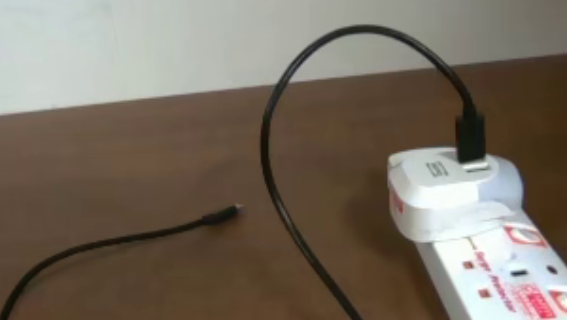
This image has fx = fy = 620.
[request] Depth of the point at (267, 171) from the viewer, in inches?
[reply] 15.7 in, roughly.
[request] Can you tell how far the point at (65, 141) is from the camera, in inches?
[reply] Close to 21.6 in.
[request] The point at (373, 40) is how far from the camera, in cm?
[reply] The camera is 62.1 cm from the point at (373, 40).
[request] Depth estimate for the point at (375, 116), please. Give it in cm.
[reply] I'd estimate 55.5 cm.
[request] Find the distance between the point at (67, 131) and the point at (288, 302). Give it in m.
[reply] It's about 0.313 m.
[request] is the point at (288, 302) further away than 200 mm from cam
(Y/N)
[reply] Y.
